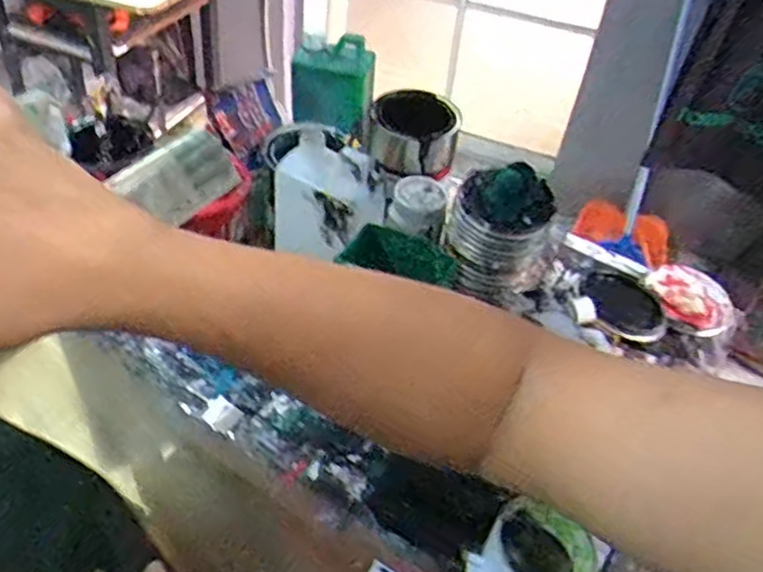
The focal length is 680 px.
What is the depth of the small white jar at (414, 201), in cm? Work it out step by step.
Edge pixels: (388, 206), (446, 205)
Actual size ≈ 6.8 cm
Apparent size = sqrt((446 - 388)^2 + (206 - 205)^2) = 58 px
Depth = focal length * actual size / apparent size = 680 * 6.8 / 58 = 79.7 cm
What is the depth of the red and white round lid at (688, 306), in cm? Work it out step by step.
Edge pixels: (667, 264), (717, 336)
Actual size ≈ 10.7 cm
Apparent size = sqrt((717 - 667)^2 + (336 - 264)^2) = 88 px
Depth = focal length * actual size / apparent size = 680 * 10.7 / 88 = 82.7 cm
